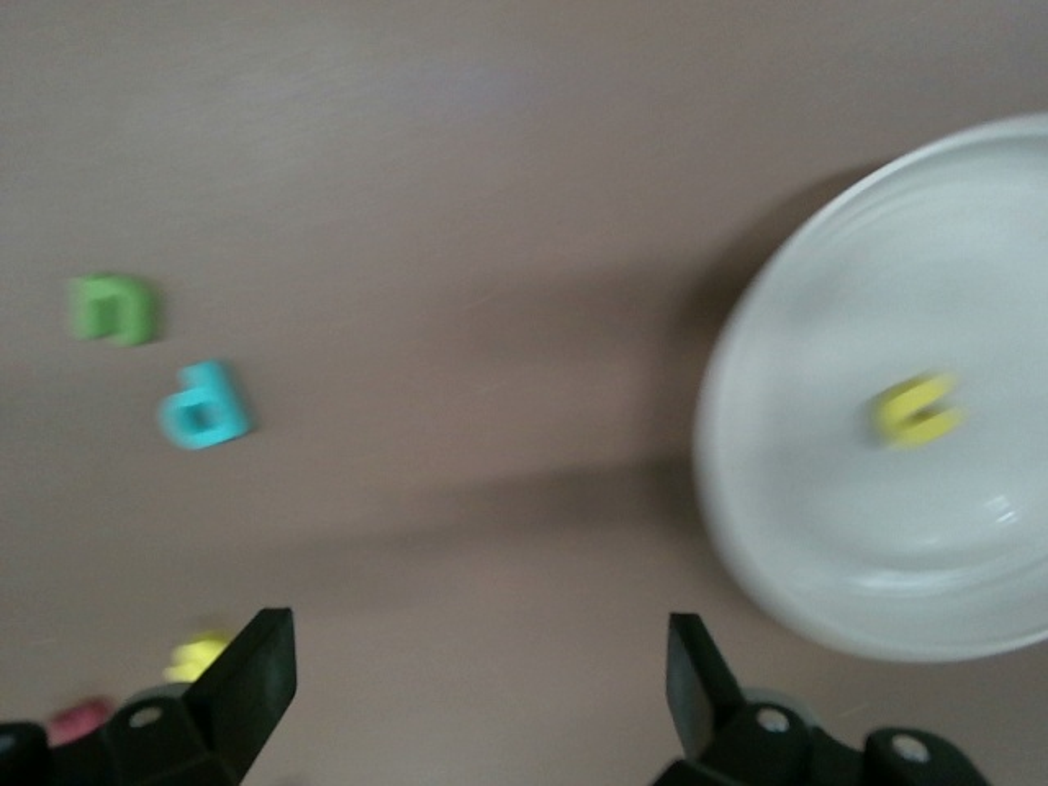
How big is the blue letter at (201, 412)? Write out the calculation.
Physical span ≈ 3.1 cm
Edge pixels: (186, 367), (212, 444)
Apparent span = √((212 - 186)² + (444 - 367)²) = 81 px
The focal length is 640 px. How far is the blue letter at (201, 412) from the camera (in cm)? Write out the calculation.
Distance = focal length × physical span / apparent span = 640 × 3.1 / 81 = 24.5 cm
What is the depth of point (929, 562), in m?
0.260
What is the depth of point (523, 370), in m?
0.245
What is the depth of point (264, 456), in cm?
25.6
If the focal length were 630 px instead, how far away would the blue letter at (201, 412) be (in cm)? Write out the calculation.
Distance = focal length × physical span / apparent span = 630 × 3.1 / 81 = 24.1 cm
